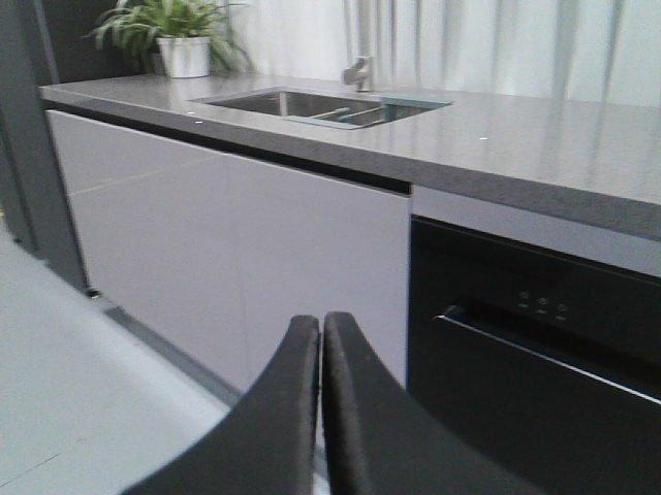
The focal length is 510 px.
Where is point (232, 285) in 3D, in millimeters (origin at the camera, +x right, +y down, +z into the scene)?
(-203, 144, 1214)

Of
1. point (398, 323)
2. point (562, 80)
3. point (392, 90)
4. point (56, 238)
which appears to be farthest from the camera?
point (56, 238)

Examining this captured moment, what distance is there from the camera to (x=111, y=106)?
1356 mm

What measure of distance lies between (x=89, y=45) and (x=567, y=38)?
1.503 metres

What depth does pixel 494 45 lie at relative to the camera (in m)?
1.253

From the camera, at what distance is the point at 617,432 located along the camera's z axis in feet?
2.123

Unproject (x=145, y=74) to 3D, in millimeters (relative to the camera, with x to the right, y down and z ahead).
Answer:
(-625, -543, 1858)

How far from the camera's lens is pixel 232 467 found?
61 millimetres

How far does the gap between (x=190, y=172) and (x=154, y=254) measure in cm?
37.5

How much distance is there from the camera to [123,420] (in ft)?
4.526

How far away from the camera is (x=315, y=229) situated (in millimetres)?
953

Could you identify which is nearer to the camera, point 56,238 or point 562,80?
point 562,80

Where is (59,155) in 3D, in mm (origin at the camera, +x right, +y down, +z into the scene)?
(-851, -229, 1695)

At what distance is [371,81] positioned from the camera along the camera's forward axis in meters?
1.386

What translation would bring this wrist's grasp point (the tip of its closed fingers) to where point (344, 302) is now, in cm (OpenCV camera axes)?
(4.9, 11.8, 84.2)

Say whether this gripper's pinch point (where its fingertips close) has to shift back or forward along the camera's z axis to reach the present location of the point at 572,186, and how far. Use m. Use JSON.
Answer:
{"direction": "forward", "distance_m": 0.494}

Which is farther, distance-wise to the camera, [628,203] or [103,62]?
[103,62]

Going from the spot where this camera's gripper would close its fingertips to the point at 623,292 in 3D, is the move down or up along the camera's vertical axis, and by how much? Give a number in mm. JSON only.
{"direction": "down", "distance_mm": 51}

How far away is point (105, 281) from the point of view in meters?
1.768

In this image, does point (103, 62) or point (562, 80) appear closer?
point (562, 80)

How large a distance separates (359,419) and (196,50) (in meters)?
1.812

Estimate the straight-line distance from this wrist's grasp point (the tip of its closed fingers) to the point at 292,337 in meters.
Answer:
0.019

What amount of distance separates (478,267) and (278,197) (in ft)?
1.369

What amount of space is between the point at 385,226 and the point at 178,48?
1194 millimetres

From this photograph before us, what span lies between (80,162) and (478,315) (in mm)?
1323

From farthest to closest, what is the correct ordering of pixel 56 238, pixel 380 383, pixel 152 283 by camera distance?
1. pixel 56 238
2. pixel 152 283
3. pixel 380 383

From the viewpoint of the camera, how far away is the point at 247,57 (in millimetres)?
1890
